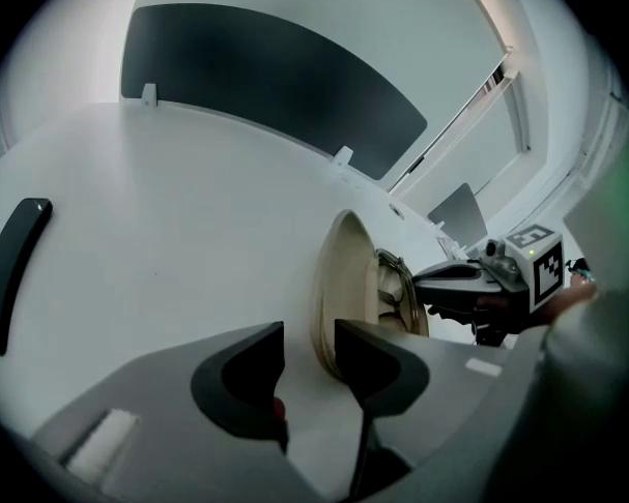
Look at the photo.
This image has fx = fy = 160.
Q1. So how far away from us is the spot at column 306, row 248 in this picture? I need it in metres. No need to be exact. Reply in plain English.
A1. The distance between the lens and the spot at column 306, row 248 is 0.19 metres.

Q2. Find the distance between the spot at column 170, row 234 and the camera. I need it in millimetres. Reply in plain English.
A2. The spot at column 170, row 234 sits 110 millimetres from the camera.

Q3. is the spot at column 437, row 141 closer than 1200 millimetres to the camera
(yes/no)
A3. Yes.

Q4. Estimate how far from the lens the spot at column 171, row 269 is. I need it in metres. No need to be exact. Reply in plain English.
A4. The camera sees the spot at column 171, row 269 at a depth of 0.10 metres.

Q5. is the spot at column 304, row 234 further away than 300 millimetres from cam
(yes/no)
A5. No.

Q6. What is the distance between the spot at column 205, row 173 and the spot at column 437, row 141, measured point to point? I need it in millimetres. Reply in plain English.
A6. Measured point to point, the spot at column 205, row 173 and the spot at column 437, row 141 are 1067 millimetres apart.

